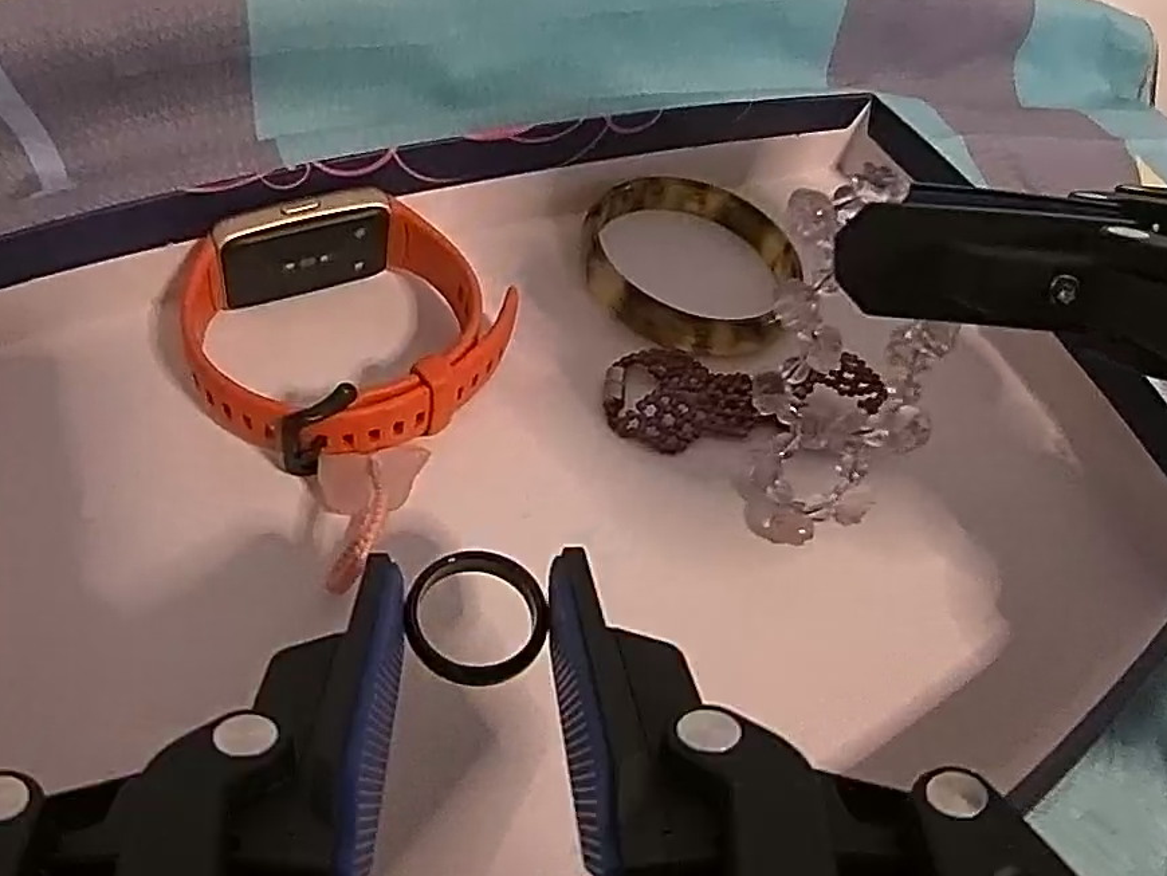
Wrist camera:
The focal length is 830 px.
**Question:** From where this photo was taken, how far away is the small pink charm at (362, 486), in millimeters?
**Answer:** 160 mm

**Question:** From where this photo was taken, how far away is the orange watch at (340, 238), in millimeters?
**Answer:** 187 mm

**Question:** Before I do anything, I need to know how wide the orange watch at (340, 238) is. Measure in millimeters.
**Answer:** 67 mm

